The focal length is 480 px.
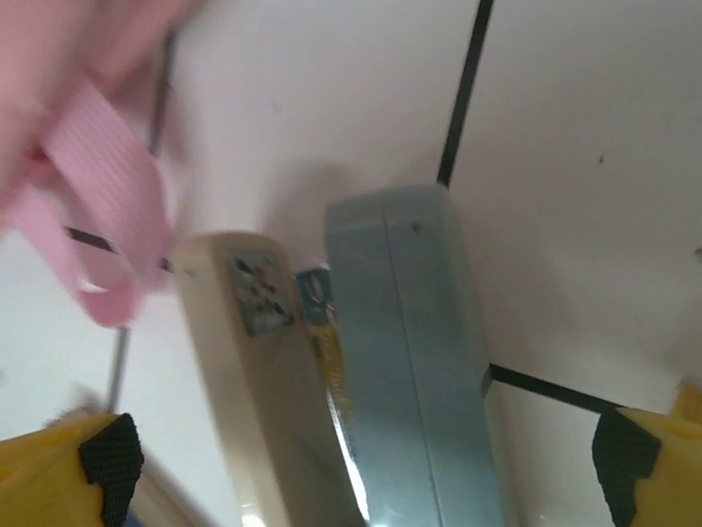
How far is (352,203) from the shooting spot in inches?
4.08

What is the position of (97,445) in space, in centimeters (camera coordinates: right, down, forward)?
(-4.3, 3.1, 8.1)

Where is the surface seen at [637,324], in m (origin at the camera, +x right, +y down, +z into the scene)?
(0.068, 0.014, 0.112)

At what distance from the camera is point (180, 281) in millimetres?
108

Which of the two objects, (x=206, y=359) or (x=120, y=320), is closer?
(x=206, y=359)

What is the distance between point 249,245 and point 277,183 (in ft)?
0.105

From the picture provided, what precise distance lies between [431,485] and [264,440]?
37 mm

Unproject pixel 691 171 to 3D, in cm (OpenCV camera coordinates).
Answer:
(7.8, -2.1, 10.7)

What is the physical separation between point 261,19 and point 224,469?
0.145m

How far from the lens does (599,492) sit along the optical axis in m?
0.115

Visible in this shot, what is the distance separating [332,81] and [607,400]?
0.366ft

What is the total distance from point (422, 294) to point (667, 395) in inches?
2.58

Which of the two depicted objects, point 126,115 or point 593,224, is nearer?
point 593,224

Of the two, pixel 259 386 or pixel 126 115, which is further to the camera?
pixel 126 115

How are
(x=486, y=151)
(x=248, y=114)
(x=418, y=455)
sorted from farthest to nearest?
(x=248, y=114) > (x=486, y=151) > (x=418, y=455)

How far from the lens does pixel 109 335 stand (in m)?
0.174

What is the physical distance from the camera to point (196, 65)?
15.4 centimetres

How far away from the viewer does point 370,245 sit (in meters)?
0.101

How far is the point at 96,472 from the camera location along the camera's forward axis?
8.1 cm

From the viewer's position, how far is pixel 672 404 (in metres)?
0.109

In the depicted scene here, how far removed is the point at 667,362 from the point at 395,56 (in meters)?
0.103

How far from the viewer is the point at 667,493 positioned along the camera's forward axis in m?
0.071

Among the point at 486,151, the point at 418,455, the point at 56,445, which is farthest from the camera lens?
the point at 486,151
